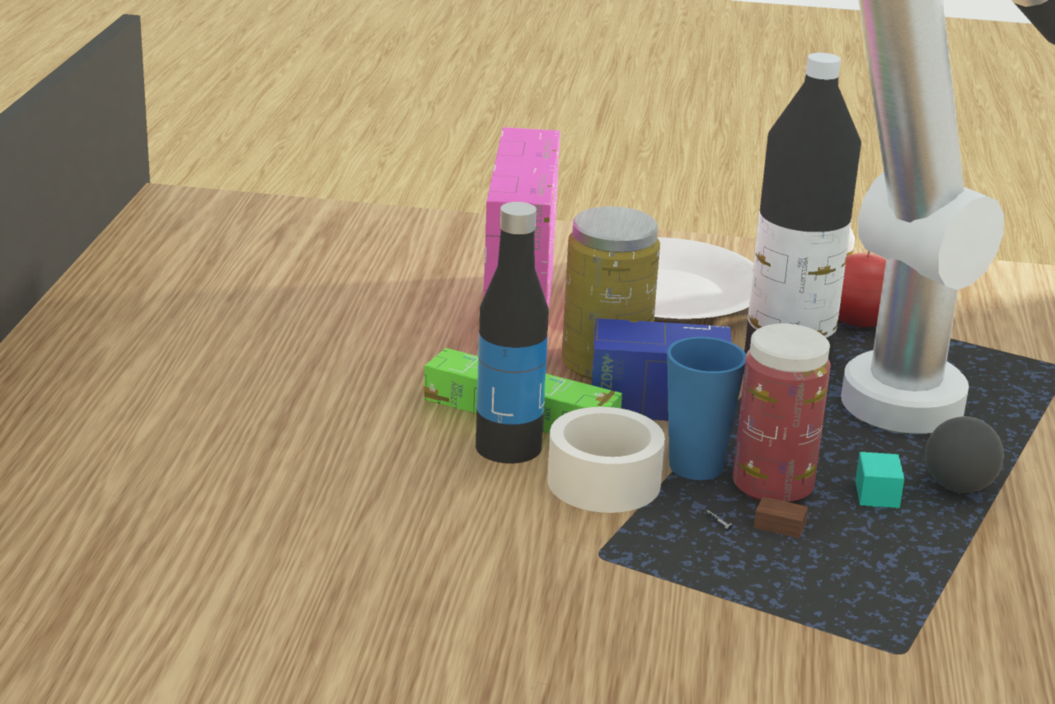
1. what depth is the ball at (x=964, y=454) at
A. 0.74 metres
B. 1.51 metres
B.
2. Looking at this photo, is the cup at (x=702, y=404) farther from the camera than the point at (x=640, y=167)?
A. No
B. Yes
A.
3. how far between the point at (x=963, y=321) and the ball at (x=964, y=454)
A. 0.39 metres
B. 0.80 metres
A.
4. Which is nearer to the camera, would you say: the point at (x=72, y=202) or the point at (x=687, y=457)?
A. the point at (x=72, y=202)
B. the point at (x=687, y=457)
B.
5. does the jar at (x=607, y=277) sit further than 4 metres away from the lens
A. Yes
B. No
B.
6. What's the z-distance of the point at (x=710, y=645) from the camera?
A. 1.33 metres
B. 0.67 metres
A.
